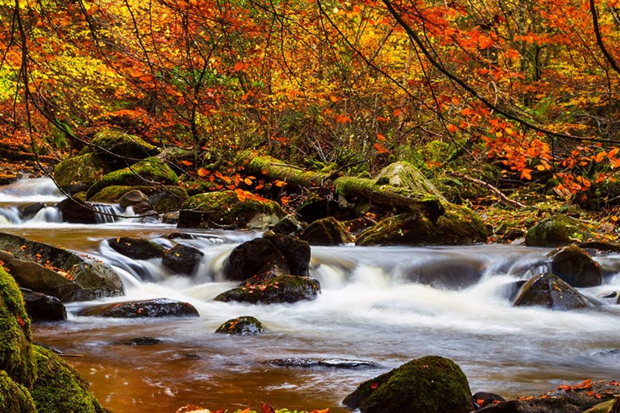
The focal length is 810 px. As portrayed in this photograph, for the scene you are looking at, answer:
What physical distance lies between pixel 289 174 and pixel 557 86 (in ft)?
21.9

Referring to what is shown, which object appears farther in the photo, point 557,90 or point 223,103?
point 557,90

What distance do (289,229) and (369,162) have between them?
375cm

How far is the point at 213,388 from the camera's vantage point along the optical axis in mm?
8580

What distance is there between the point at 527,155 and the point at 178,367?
17.7 ft

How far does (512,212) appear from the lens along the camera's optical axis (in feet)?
63.2

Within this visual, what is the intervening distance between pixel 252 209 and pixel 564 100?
9.37 meters

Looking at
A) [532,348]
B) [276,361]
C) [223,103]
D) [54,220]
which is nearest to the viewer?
[223,103]

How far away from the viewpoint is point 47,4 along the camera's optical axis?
3069 mm

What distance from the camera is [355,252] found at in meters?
15.9

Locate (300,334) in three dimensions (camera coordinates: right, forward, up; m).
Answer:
(-0.16, 11.59, -1.83)

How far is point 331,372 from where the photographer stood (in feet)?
31.2

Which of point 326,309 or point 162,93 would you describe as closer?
point 162,93

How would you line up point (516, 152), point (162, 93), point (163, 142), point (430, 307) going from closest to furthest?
point (162, 93)
point (516, 152)
point (430, 307)
point (163, 142)

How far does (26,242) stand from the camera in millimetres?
12513

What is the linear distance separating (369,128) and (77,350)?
11.7 m

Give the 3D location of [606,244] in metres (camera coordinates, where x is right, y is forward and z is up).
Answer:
(5.56, 16.76, -0.77)

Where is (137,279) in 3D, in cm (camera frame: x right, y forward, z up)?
(-295, 1344, -125)

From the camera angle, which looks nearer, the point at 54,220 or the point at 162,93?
the point at 162,93

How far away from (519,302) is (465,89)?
467 inches

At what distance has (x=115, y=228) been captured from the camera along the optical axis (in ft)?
55.3

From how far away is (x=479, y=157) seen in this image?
20031 millimetres

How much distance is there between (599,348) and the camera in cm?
1157
